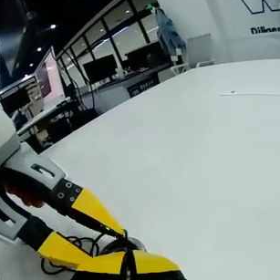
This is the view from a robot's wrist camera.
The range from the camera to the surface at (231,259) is 10.8 cm.
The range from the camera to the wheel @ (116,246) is 13.3 cm.
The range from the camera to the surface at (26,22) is 48.2 cm.
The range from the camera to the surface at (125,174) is 27.2 cm.
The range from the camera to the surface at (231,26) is 191.3 cm.
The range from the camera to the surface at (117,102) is 234.4 cm.
